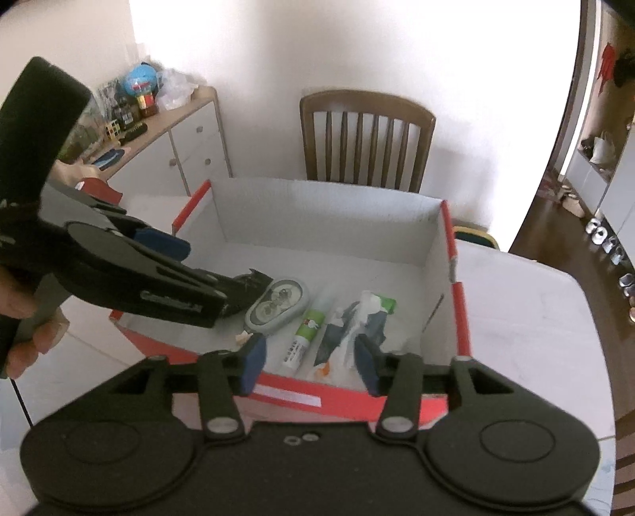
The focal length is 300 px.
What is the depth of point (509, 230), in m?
1.083
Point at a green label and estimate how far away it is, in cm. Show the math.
Position in the image: (314, 318)
Edges: (304, 337), (317, 310)
Apparent size = √((317 - 304)² + (337 - 310)²) = 30 px
Physical size ≈ 3.2 cm
Distance = focal length · physical size / apparent size = 300 · 3.2 / 30 = 32.0 cm
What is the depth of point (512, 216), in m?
1.024
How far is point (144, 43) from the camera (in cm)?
76.2
